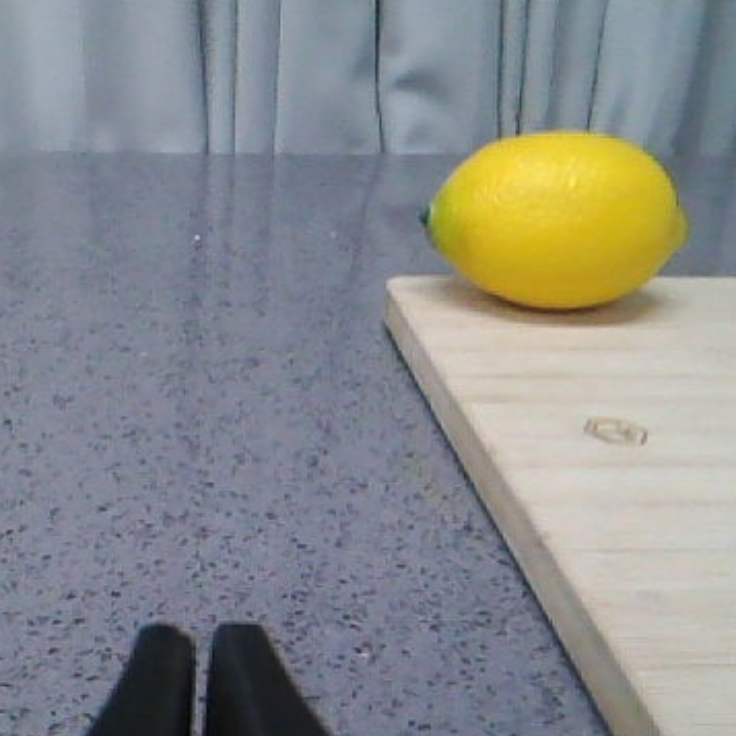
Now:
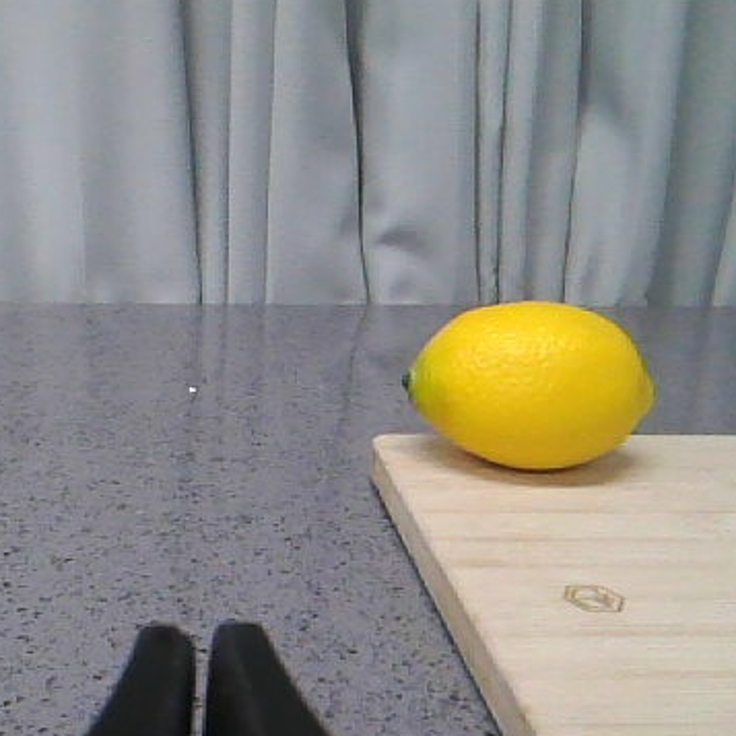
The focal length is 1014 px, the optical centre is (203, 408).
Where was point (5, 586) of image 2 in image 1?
[6, 423]
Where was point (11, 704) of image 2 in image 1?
[14, 532]
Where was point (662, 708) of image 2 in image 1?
[685, 534]
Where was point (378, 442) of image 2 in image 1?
[392, 284]
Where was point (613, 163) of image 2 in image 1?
[646, 0]
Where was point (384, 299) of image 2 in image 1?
[399, 148]
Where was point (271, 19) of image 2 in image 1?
out of view
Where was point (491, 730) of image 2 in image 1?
[505, 559]
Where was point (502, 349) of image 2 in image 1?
[527, 178]
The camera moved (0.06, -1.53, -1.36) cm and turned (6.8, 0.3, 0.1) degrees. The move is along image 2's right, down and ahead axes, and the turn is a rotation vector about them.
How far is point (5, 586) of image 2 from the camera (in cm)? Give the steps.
Same point in image 1: (6, 423)
Lens distortion: small
Corrected for the turn = (6, 423) rotated by (-6.8, -0.3, -0.1) degrees = (-1, 545)
Parallax in y = 545 − 586 = -41 px
Pixels from centre = 545 − 408 = 137 px
Depth = (focal length × move down − pixels from centre × move ahead) ÷ parallax = (1014 × (-1.53) − 137 × (-1.36)) ÷ (-41) = (-1551.42 − (-186.32)) ÷ (-41) = -1365.1 ÷ (-41) = 33.3 cm
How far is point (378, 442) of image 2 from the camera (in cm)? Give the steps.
Same point in image 1: (392, 284)
Lens distortion: small
Corrected for the turn = (392, 284) rotated by (-6.8, -0.3, -0.1) degrees = (385, 405)
Parallax in y = 405 − 442 = -37 px
Pixels from centre = 405 − 408 = -3 px
Depth = (focal length × move down − pixels from centre × move ahead) ÷ parallax = (1014 × (-1.53) − (-3) × (-1.36)) ÷ (-37) = (-1551.42 − 4.08) ÷ (-37) = -1555.5 ÷ (-37) = 42.0 cm
